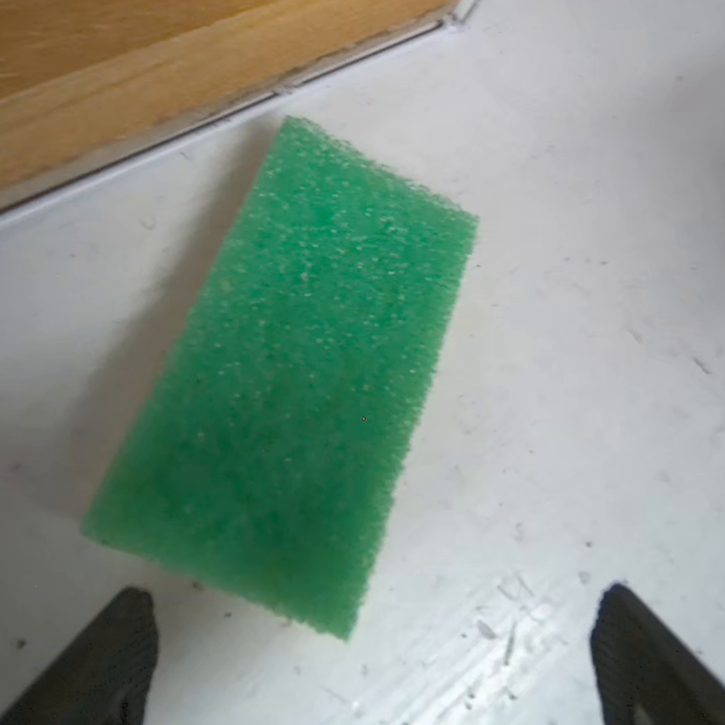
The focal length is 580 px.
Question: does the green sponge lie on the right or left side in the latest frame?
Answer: left

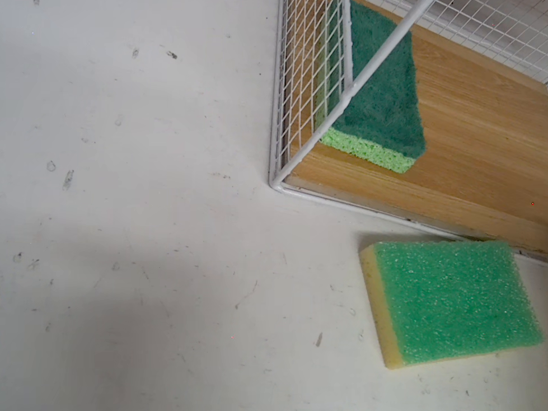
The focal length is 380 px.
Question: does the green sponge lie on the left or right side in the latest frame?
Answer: right

